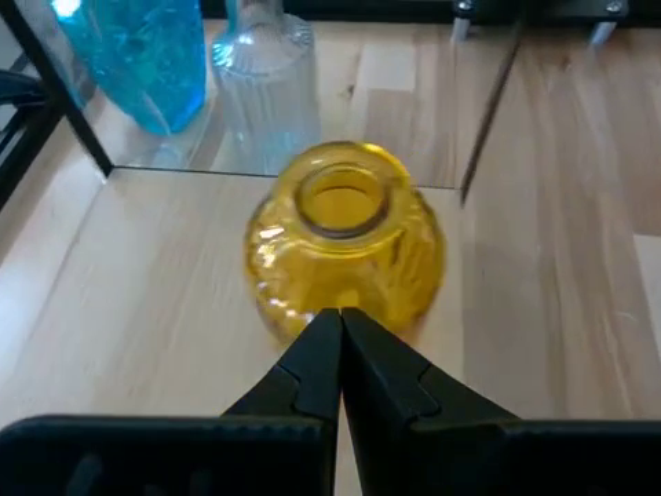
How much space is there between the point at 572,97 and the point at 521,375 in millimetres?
218

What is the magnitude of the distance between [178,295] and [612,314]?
225mm

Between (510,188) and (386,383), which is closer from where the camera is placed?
(386,383)

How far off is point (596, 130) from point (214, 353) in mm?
292

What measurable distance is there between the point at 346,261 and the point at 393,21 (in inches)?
13.53

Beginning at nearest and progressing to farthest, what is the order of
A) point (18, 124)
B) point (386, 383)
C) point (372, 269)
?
1. point (386, 383)
2. point (372, 269)
3. point (18, 124)

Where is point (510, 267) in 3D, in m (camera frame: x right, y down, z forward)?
(0.102, 0.011, 0.261)

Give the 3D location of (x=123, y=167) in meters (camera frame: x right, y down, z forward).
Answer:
(-0.122, -0.048, 0.255)

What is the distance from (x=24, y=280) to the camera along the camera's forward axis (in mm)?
267

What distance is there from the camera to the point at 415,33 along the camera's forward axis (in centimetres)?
38.3

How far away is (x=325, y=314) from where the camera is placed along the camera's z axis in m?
0.100

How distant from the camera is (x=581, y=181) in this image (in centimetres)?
29.2

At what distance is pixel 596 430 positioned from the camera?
0.037m

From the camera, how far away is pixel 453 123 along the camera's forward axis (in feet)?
1.066

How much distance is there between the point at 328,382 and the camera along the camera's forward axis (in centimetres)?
6.8

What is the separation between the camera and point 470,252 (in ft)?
0.878

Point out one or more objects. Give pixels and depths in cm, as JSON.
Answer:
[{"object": "round amber-yellow vase", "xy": [344, 256], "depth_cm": 12.0}]

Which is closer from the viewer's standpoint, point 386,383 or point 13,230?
point 386,383
